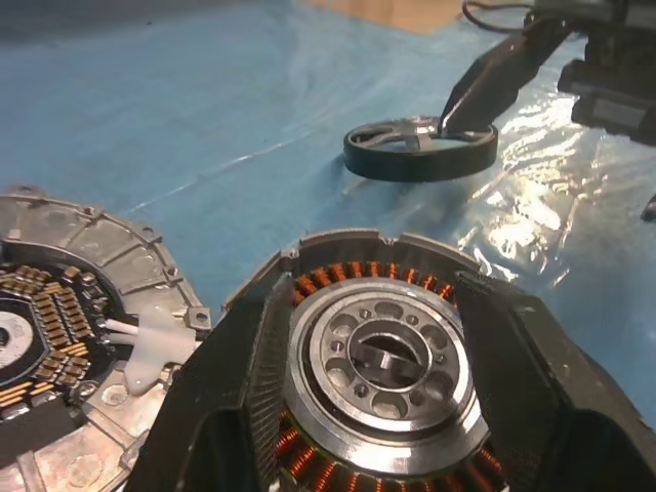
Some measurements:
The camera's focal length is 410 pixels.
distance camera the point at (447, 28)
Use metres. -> Close to 0.525 metres.
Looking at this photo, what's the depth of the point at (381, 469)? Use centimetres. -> Its depth is about 9.0 centimetres.
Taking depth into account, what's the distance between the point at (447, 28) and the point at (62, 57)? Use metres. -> roughly 0.446 metres
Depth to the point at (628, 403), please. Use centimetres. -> Looks like 6.1 centimetres.
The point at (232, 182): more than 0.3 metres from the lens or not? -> No
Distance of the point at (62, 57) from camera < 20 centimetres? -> No
